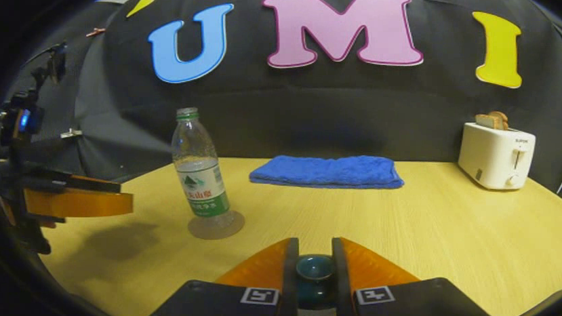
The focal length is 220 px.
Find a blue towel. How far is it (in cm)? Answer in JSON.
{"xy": [356, 172], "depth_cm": 51.4}
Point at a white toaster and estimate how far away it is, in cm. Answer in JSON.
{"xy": [494, 161], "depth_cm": 35.6}
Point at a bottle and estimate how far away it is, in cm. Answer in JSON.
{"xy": [214, 223], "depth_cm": 31.5}
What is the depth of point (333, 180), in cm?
48.9
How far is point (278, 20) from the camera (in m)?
0.459
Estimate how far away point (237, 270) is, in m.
0.092
